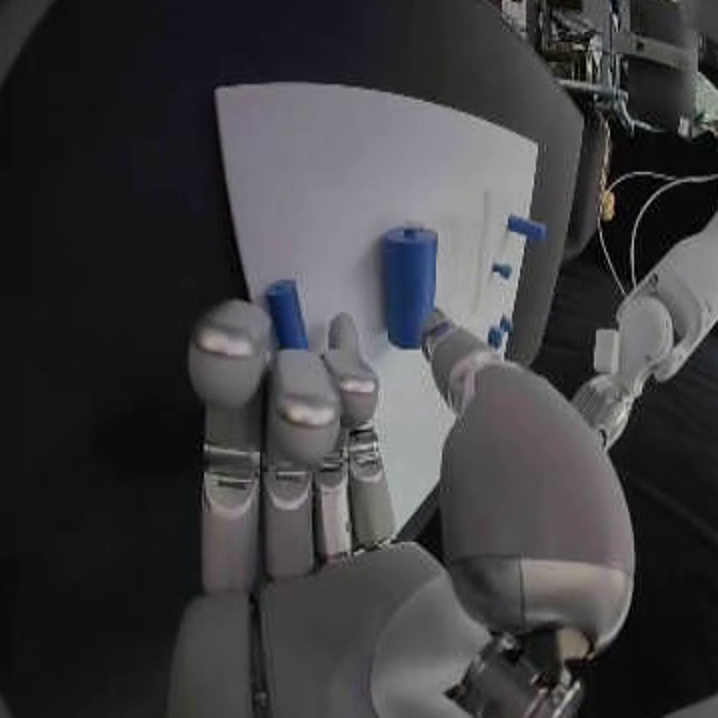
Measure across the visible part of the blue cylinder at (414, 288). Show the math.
Actual size: about 3.0 cm
Edge pixels: (385, 288), (435, 288)
Size in the image = 435 - 385 = 50 px
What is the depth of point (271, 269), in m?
0.111
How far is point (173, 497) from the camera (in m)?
0.111
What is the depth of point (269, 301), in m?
0.105
